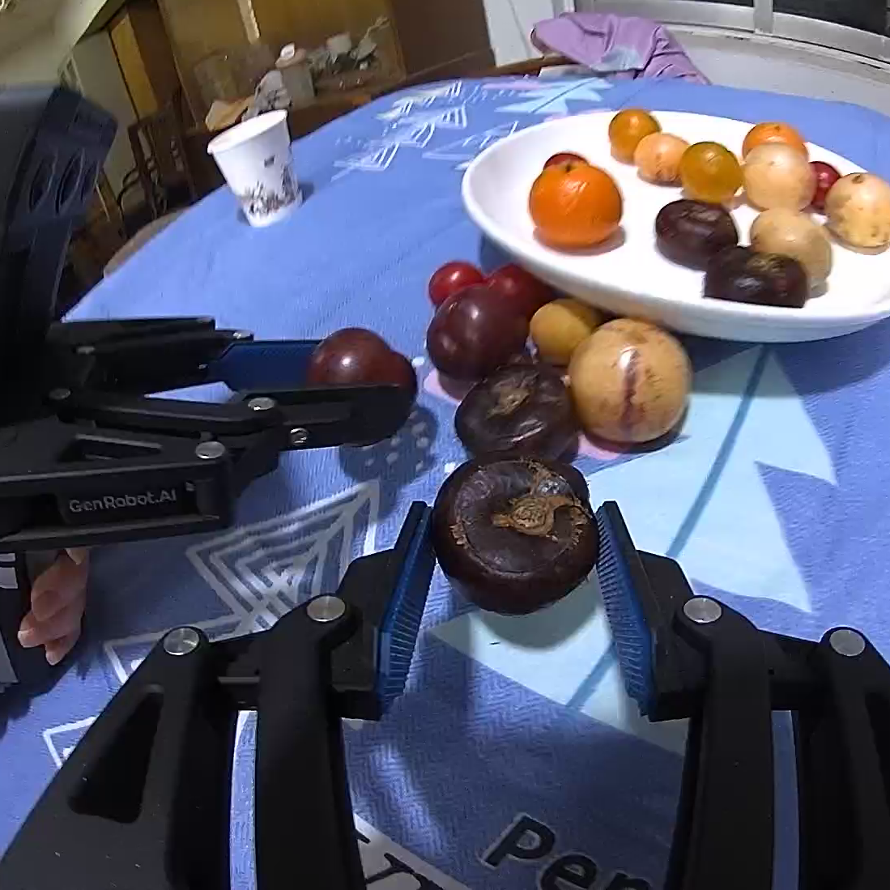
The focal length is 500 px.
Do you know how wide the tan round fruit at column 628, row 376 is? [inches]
1.6 inches or so.
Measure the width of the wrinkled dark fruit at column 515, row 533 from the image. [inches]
My estimate is 1.5 inches.
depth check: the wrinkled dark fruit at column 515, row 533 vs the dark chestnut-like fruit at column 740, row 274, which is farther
the dark chestnut-like fruit
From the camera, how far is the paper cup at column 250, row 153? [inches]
About 12.7 inches.
